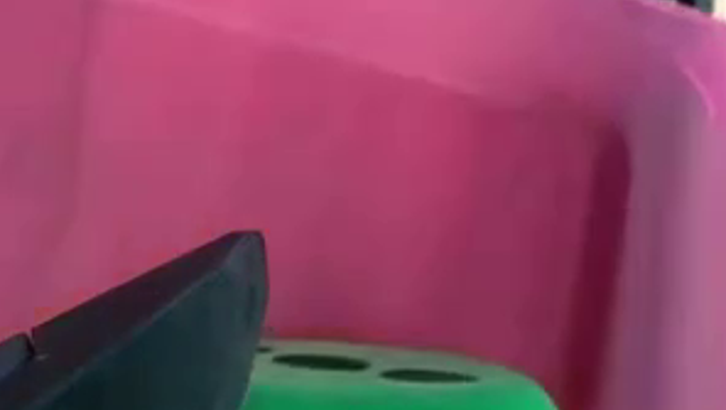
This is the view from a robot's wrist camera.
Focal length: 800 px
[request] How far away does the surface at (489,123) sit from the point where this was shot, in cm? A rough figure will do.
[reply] 21 cm
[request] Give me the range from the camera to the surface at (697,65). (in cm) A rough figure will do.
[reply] 17 cm
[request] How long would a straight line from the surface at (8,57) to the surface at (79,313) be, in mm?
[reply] 119 mm
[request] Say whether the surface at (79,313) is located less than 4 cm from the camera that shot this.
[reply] no
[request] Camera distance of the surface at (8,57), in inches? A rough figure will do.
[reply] 7 in
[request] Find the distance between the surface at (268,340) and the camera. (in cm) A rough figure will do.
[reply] 19 cm
